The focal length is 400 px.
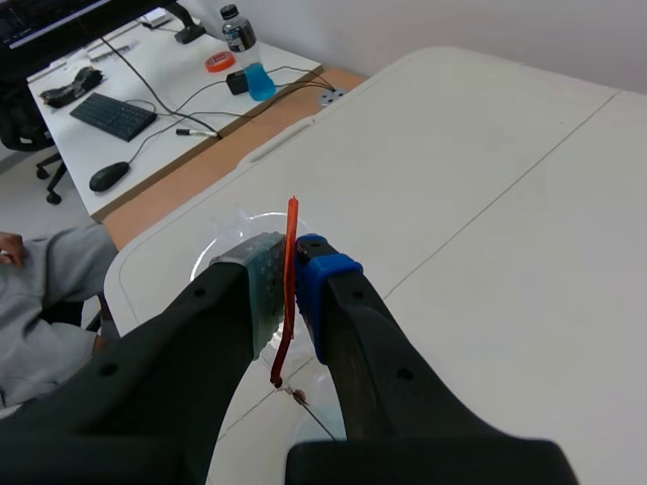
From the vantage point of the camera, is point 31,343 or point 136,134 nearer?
point 31,343

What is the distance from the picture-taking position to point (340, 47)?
984 mm

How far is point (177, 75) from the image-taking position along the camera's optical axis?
127.8cm

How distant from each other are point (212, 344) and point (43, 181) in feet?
10.639

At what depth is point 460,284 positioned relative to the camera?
32.0 centimetres

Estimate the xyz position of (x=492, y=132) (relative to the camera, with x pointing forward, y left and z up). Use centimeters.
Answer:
(41.9, -17.5, 11.5)

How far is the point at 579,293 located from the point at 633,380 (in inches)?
2.57

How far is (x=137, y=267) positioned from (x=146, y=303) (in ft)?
0.182

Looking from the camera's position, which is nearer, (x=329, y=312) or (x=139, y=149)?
(x=329, y=312)

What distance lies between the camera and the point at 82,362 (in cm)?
93.1

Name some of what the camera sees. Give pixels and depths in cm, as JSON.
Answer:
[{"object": "keyboard", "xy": [112, 115], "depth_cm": 118.6}, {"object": "thin orange handle", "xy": [290, 274], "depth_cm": 12.3}, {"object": "bottle", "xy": [241, 41], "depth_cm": 91.7}]

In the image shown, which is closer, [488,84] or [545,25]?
[488,84]

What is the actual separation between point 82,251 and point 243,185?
928 mm

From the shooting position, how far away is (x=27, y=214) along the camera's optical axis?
244.0 cm

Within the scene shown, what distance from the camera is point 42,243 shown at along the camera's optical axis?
3.757ft

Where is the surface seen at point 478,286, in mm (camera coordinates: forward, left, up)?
(315, -119, -37)

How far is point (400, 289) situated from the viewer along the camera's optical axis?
1.083ft

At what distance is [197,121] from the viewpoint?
1.042m
